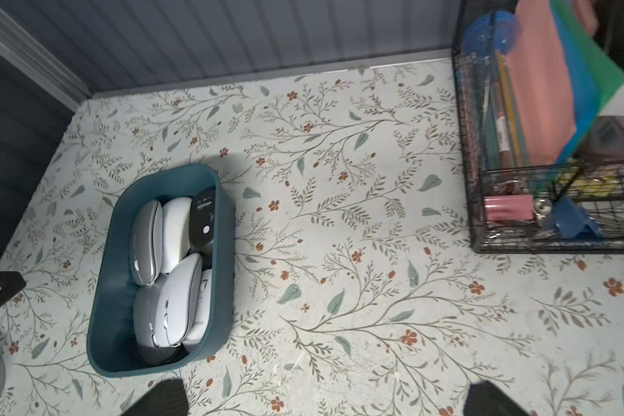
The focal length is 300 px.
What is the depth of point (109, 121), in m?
0.595
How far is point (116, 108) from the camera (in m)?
0.606
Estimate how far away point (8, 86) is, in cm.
56.3
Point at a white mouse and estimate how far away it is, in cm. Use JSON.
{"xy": [178, 296], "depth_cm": 35.7}
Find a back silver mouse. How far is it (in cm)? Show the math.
Pixel: (146, 238)
Endpoints: (145, 284), (146, 203)
Span in the image = sqrt((146 - 145)**2 + (284 - 203)**2) = 81 px
Real span ~ 10.5 cm
Distance = focal length * real span / span in the image = 300 * 10.5 / 81 = 38.9 cm
